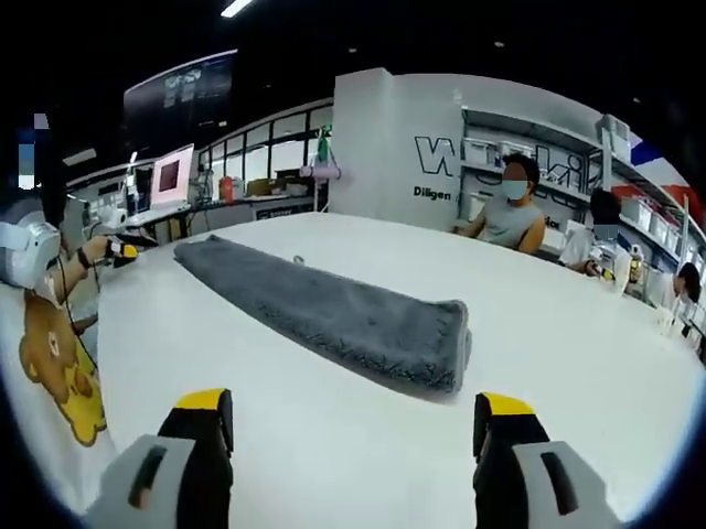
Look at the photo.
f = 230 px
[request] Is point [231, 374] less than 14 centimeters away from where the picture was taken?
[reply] no
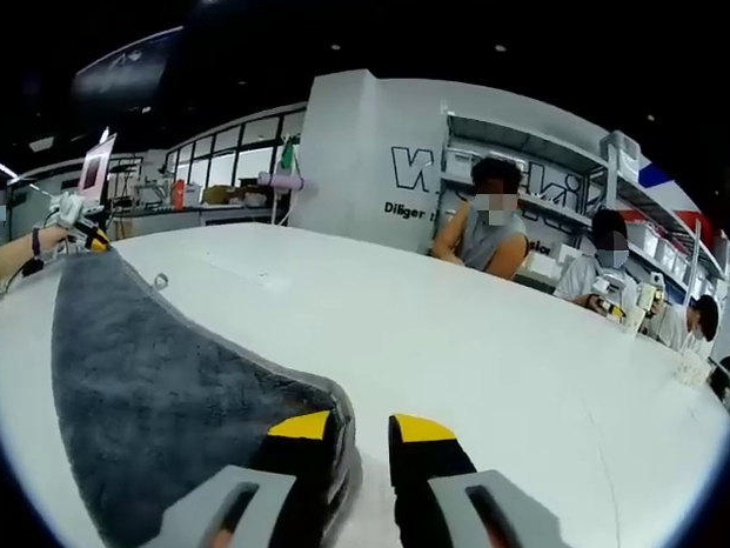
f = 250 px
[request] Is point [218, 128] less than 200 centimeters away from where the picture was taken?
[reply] no
